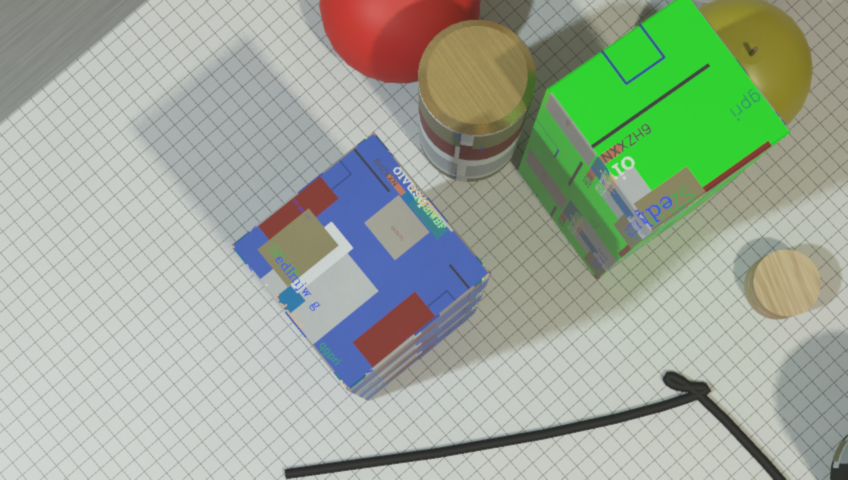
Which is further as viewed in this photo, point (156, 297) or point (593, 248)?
point (156, 297)

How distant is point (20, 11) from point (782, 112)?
1229mm

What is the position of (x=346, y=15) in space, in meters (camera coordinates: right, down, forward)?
(-0.038, -0.111, 0.731)

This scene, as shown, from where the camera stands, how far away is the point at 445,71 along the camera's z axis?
0.658 meters

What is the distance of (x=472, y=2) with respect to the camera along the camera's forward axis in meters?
0.742

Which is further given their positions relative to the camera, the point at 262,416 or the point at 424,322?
the point at 262,416

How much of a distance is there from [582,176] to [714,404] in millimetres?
187

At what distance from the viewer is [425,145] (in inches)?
29.69

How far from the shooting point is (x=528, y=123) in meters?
0.792

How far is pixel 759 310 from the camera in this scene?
770 millimetres

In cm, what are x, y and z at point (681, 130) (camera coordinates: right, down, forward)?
(10.4, -4.4, 59.6)

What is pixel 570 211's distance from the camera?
0.723 meters

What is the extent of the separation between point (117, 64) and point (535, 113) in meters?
0.227

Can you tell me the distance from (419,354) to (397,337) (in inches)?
6.28

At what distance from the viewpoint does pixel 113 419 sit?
2.533 feet

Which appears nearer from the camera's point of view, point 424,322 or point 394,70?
point 424,322

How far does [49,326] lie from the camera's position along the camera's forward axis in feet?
2.553
